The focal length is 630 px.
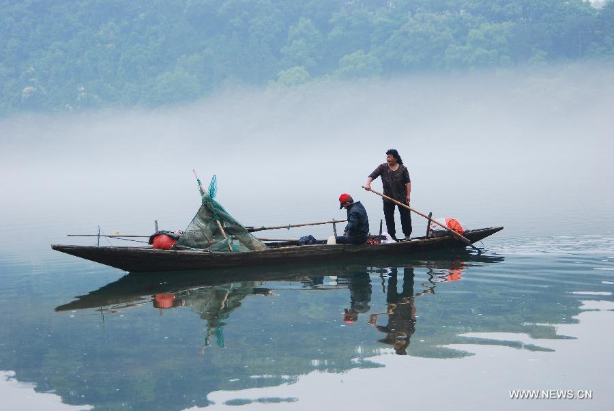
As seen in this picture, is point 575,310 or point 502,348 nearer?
point 502,348

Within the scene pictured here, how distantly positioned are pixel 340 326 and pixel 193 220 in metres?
5.55

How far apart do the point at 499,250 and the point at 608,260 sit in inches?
101

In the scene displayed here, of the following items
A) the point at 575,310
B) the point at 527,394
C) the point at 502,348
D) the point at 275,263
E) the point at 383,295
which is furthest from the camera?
the point at 275,263

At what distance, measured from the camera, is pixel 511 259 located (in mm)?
13758

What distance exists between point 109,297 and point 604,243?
37.8 feet

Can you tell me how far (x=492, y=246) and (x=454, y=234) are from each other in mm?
1886

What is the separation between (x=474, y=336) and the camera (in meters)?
8.65

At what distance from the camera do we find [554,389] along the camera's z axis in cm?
693

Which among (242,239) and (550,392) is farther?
(242,239)

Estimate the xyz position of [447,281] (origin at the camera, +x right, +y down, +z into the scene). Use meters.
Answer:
(2.71, 1.46, 12.09)

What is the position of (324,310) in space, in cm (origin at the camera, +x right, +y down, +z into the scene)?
(29, 174, 1045)

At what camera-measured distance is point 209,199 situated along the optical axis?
13680 millimetres

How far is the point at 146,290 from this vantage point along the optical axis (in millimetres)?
12586

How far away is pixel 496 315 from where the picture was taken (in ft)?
31.4

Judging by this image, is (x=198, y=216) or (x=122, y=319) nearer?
(x=122, y=319)

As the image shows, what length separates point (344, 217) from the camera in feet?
87.9

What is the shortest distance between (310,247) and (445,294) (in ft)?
12.2

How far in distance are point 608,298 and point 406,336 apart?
3.78m

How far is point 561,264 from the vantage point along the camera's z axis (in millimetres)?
12867

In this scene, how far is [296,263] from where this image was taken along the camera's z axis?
1417 centimetres

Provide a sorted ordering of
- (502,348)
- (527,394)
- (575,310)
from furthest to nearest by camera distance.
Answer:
(575,310)
(502,348)
(527,394)

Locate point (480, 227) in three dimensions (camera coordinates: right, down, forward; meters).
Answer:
(5.65, 0.70, 20.44)
